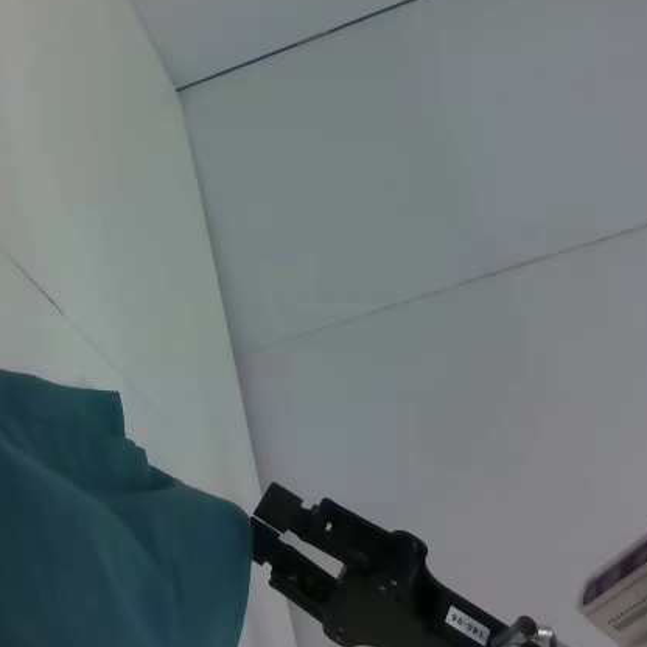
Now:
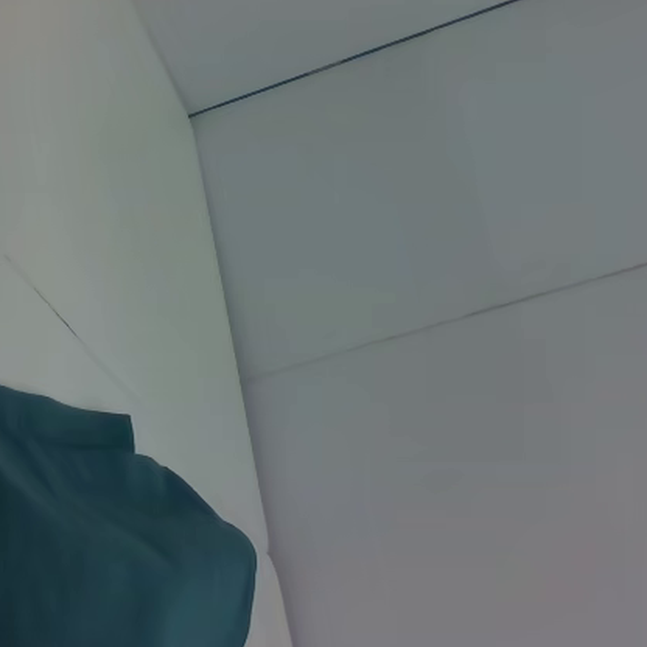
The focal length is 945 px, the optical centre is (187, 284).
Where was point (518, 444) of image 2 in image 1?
[512, 411]
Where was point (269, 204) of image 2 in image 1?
[259, 178]
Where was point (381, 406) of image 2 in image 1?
[375, 378]
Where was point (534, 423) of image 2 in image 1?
[527, 390]
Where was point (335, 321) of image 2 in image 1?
[327, 294]
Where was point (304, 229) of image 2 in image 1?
[293, 202]
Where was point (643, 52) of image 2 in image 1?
[630, 14]
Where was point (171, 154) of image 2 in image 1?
[158, 131]
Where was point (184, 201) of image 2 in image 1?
[172, 177]
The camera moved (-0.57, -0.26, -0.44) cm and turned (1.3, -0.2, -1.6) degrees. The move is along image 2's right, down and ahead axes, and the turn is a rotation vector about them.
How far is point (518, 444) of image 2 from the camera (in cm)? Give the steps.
In image 1: (512, 411)
Lens distortion: small
Without the rotation = (512, 411) rotated by (-1.3, 0.2, 1.6) degrees = (513, 442)
Shift in x = 513 − 518 = -5 px, too small to triangulate
Depth ≈ 89.0 cm
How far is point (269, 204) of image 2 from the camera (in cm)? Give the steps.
In image 1: (259, 178)
Lens distortion: small
Without the rotation = (259, 178) rotated by (-1.3, 0.2, 1.6) degrees = (265, 202)
Shift in x = 265 − 269 = -4 px, too small to triangulate
Depth ≈ 111.1 cm
